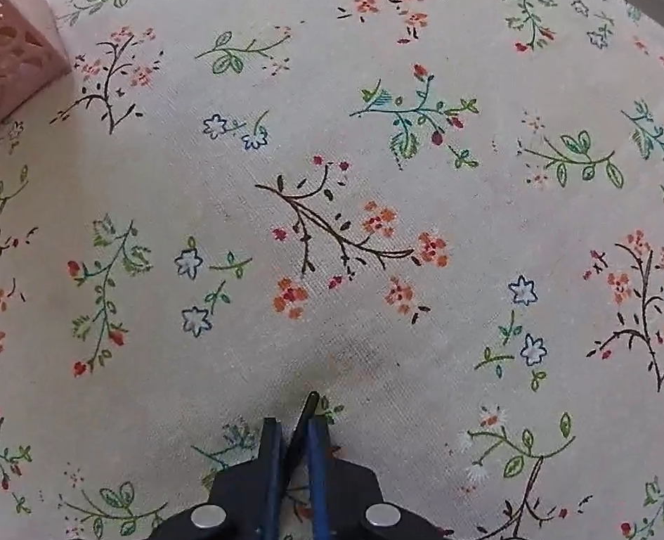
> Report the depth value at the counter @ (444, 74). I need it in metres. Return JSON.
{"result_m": 0.145}
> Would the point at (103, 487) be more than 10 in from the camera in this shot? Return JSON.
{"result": false}
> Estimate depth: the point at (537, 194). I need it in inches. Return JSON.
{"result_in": 5.3}
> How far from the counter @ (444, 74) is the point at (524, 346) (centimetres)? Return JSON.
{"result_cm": 9.9}
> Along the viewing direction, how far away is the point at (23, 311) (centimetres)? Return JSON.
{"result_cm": 12.9}
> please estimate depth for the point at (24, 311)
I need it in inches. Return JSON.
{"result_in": 5.1}
